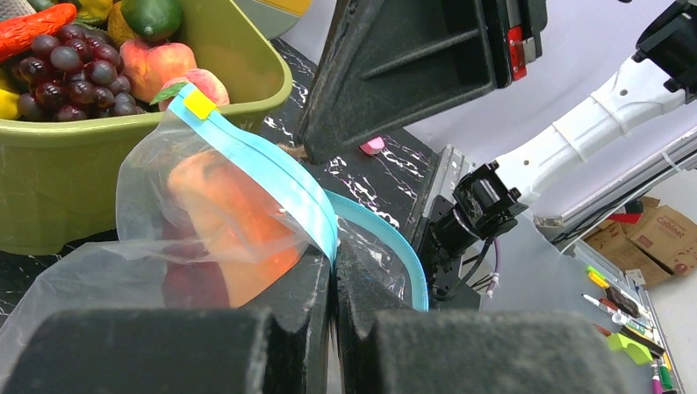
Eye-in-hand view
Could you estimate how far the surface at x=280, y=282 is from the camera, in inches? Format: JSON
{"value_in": 3.9}
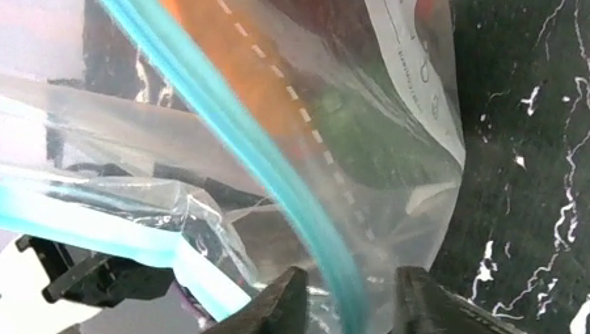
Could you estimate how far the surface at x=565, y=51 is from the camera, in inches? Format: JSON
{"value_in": 11.4}
